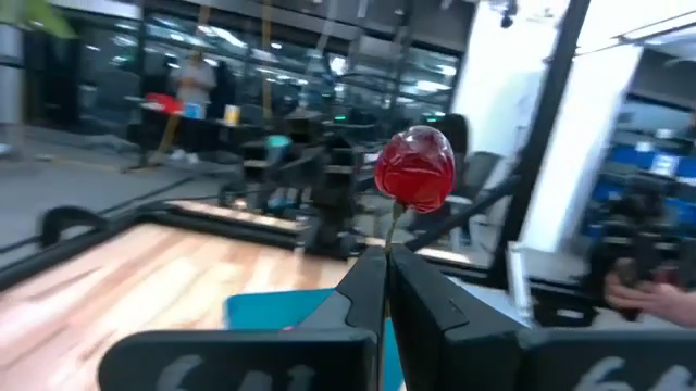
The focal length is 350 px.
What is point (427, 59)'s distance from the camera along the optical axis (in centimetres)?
421.2

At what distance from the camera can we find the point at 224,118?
3.623 meters

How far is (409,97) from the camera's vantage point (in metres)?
4.275

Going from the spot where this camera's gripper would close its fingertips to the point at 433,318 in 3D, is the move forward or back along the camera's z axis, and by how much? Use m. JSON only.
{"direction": "back", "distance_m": 0.047}

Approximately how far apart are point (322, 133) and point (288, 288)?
0.251 metres

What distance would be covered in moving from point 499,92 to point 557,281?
144.51 inches

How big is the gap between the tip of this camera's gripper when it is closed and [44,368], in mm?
377

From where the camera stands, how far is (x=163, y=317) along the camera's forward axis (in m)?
0.419

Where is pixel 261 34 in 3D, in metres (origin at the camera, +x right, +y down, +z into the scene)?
(-1.069, -1.959, 4.156)

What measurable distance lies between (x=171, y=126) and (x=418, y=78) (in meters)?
2.879

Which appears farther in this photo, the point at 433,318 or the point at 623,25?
the point at 623,25

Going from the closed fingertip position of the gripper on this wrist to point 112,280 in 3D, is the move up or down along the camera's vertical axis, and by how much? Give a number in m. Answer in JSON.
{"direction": "down", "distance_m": 0.091}

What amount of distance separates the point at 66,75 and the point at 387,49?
12.437ft

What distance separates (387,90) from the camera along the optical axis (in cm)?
424.0

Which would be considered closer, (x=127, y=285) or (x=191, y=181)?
(x=127, y=285)

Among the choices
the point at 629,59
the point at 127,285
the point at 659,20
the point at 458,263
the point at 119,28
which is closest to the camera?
the point at 127,285

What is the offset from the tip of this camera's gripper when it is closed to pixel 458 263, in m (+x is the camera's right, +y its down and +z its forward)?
(0.230, 0.126, 0.681)

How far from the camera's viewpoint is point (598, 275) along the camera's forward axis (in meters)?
0.765

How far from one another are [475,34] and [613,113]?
66.35 inches

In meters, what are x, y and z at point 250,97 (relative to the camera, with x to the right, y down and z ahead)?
(-1.193, -1.205, 4.150)

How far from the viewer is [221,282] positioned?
0.527 metres

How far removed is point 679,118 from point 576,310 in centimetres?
455.7

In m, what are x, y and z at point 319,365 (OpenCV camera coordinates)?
(-0.003, 0.017, 0.036)

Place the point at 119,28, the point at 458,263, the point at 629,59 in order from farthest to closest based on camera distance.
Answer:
the point at 119,28 > the point at 629,59 > the point at 458,263

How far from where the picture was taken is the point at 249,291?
521 mm

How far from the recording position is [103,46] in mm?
4050

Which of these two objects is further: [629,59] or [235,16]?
[235,16]
